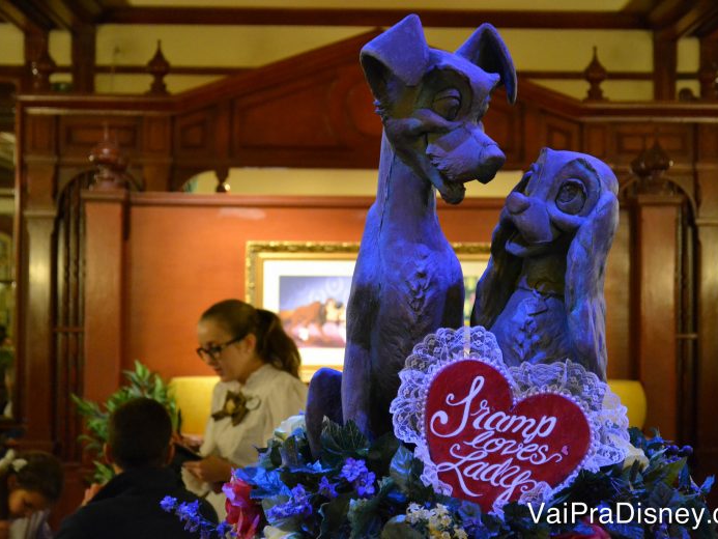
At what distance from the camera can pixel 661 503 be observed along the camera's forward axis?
130cm

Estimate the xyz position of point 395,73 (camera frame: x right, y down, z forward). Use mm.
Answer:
(43, -233, 1334)

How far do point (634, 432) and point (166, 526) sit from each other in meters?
1.07

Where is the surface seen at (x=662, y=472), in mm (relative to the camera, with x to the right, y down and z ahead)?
(368, 245, 1360)

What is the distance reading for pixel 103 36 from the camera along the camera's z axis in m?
7.02

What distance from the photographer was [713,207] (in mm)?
6247

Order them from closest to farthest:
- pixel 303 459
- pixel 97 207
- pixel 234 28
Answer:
pixel 303 459 < pixel 97 207 < pixel 234 28

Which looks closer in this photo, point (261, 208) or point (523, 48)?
point (261, 208)

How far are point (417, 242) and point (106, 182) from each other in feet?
13.9

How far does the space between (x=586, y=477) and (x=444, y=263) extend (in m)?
0.32

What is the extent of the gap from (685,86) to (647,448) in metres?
6.12

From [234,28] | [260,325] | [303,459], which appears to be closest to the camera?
[303,459]

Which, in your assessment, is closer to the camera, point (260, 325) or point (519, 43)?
point (260, 325)

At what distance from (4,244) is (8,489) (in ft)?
11.6

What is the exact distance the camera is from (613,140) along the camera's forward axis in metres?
6.19

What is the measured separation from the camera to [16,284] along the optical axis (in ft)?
20.7

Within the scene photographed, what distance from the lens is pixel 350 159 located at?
6028 millimetres

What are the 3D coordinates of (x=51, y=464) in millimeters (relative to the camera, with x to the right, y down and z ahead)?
(-934, 593, 3423)

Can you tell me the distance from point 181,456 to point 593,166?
2.14 meters

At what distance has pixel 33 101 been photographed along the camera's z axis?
6044 millimetres

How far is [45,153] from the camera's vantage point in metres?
6.09

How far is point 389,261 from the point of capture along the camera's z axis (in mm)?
1407

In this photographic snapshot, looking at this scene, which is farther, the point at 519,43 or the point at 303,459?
the point at 519,43
